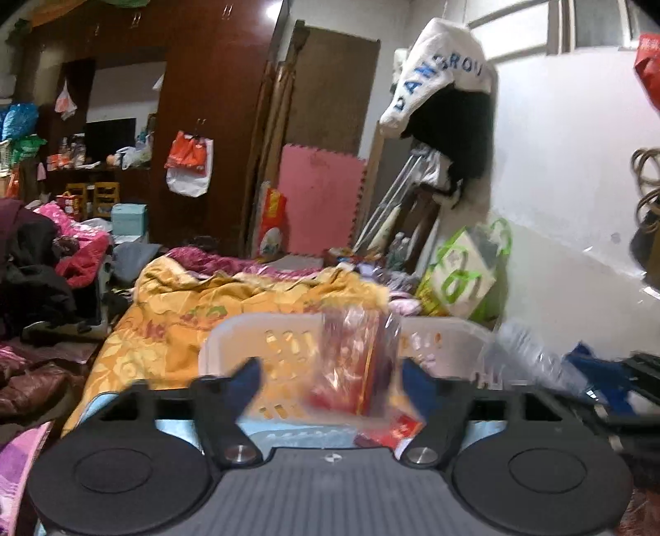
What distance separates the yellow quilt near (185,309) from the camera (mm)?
Along the camera's viewing axis, the yellow quilt near (185,309) is 867mm out.

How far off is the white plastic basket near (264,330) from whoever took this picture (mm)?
The camera's distance to the white plastic basket near (264,330) comes out to 244mm.

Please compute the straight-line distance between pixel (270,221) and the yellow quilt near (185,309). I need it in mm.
From pixel (270,221) to the yellow quilt near (185,309) it is 1612mm.

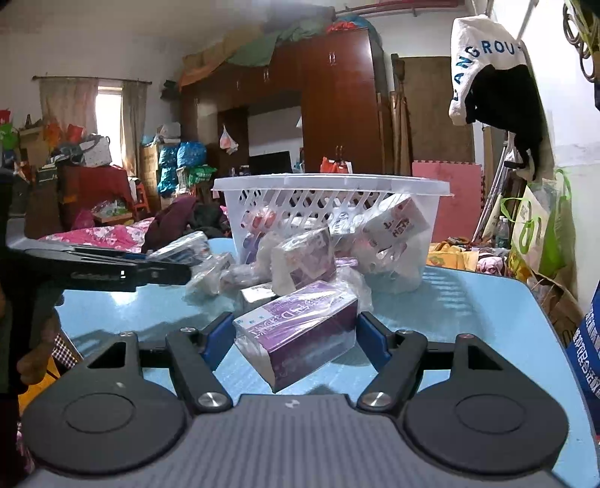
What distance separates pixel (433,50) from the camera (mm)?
Along the camera's viewing axis, pixel (433,50) is 2105mm out.

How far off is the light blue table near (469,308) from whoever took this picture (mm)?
The camera's distance to the light blue table near (469,308) comes out to 256mm.

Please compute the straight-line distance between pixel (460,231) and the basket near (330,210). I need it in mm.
From pixel (460,231) to the basket near (330,210) it is 2612mm.

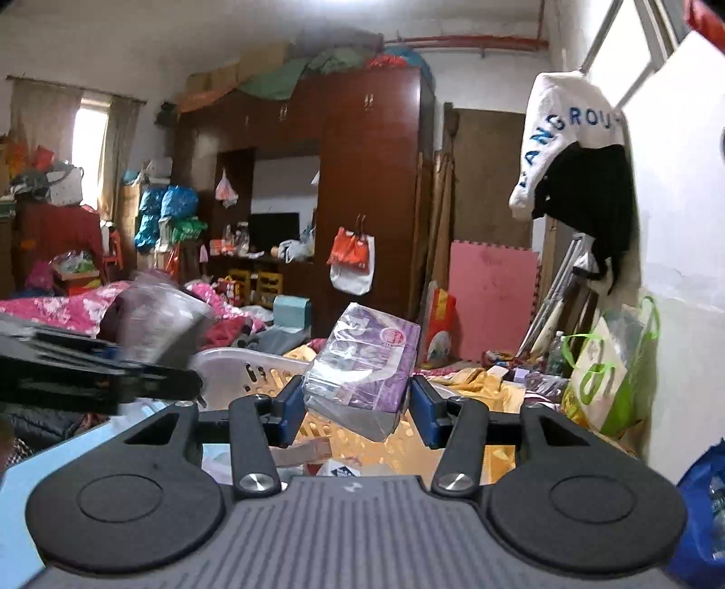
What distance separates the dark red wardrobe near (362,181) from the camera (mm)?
Along the camera's viewing axis, the dark red wardrobe near (362,181) is 2360mm out.

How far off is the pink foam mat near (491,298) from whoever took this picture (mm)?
The camera's distance to the pink foam mat near (491,298) comes out to 2513mm.

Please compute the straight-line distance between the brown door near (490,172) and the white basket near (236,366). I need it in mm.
From the brown door near (490,172) to the white basket near (236,366) it is 2681mm.

